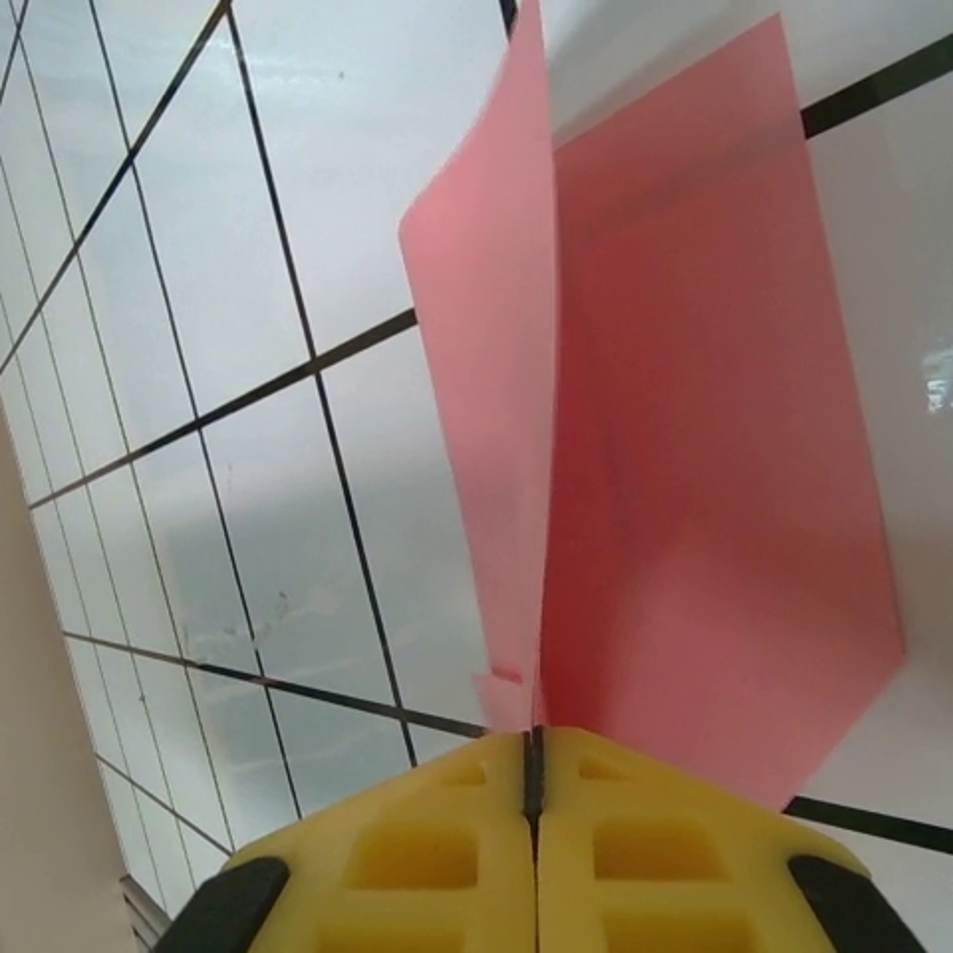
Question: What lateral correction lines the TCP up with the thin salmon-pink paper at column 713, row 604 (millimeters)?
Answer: 30 right

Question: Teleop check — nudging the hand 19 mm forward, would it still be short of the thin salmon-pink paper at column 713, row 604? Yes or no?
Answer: yes

